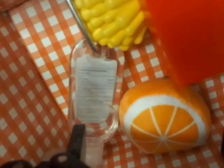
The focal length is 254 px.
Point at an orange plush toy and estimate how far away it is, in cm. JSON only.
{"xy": [164, 121], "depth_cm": 16.1}
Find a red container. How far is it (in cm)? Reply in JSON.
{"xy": [213, 25], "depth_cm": 12.8}
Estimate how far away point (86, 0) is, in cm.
14.0
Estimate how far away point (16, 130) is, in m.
0.159
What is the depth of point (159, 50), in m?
0.153
